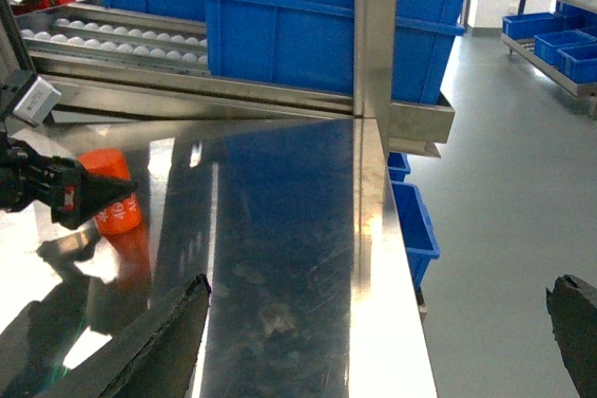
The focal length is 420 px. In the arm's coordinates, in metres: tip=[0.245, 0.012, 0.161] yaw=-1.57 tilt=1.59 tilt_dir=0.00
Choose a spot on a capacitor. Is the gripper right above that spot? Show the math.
Capacitor: pixel (122, 212)
Where the gripper would land: below the image
Error right in the image ≈ -0.246 m
Error up in the image ≈ 0.305 m
Image right, in the arm's axes = (cos(yaw), sin(yaw)) = (cos(-1.57), sin(-1.57)) = (0.001, -1.000)
Image up, in the arm's axes = (-sin(yaw), cos(yaw)) = (1.000, 0.001)
Move = error right × image right + error up × image up = -0.246 × (0.001, -1.000) + 0.305 × (1.000, 0.001) = (0.305, 0.246) m
Target = tip + move = (0.245, 0.012) + (0.305, 0.246) = (0.550, 0.258) m
Distance to move = √(0.305² + 0.246²) = 0.392 m
Lined up (within 0.02 m)? 0.392 ≥ 0.02, so no
